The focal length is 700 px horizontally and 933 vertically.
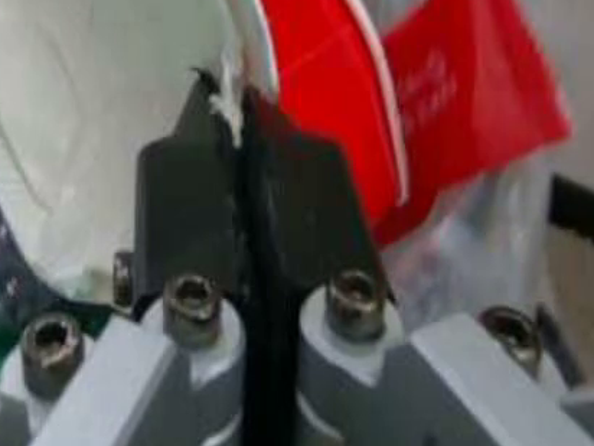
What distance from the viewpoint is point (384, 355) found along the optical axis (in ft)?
0.295

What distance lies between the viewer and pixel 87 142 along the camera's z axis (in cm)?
16.0

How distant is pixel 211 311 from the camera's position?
0.312ft

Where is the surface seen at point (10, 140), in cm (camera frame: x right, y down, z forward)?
(-6.7, -1.4, 15.4)

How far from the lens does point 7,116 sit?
15.5 cm

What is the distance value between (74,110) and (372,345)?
94 mm

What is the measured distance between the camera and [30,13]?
15.6 centimetres

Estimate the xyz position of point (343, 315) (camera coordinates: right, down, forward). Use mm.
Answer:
(6, 9, 98)

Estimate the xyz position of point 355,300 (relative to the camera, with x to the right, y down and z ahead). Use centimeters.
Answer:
(0.7, 0.8, 9.8)

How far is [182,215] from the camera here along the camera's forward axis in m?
0.110

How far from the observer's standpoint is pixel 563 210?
37.37 inches

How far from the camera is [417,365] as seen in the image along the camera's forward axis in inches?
3.34

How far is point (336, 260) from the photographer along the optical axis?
10.7 centimetres
